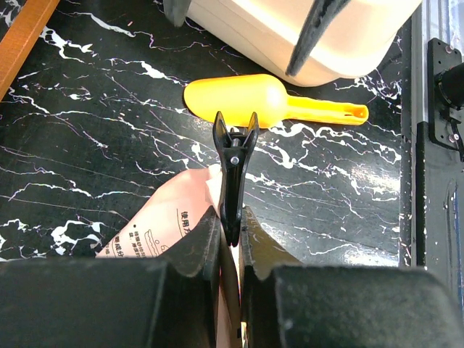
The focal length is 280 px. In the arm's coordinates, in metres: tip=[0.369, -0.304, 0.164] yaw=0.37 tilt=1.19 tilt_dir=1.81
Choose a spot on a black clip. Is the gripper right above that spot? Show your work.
Black clip: at (234, 145)
Going straight down, the gripper lands at: (229, 213)
Offset right in the picture ≈ -0.002 m
Offset up in the picture ≈ 0.034 m
Picture right, in the arm's axes = (cos(yaw), sin(yaw)) = (cos(0.37), sin(0.37)) = (0.932, 0.362)
Picture up, in the arm's axes = (-sin(yaw), cos(yaw)) = (-0.362, 0.932)
Move = offset right · picture right + offset up · picture up = -0.002 · (0.932, 0.362) + 0.034 · (-0.362, 0.932) = (-0.014, 0.031) m
New position = tip + move = (0.369, -0.304) + (-0.014, 0.031) = (0.355, -0.273) m
Length of the move = √((-0.014)² + 0.031²) = 0.034 m
Lined up (within 0.02 m)? 0.034 ≥ 0.02, so no
